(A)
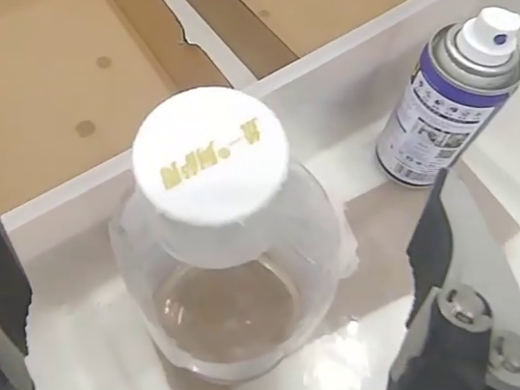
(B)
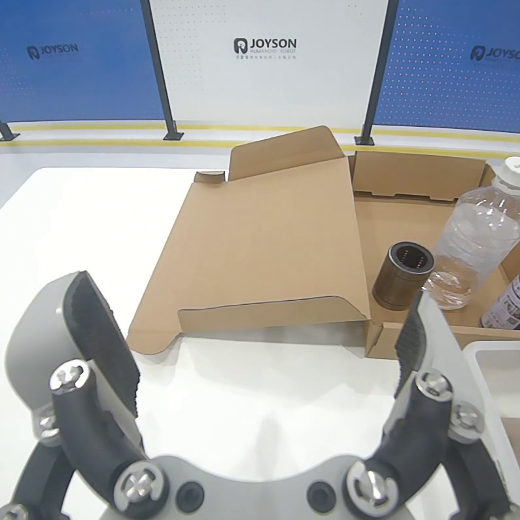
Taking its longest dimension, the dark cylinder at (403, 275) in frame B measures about 8 centimeters.
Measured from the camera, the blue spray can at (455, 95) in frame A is 20 centimeters away.
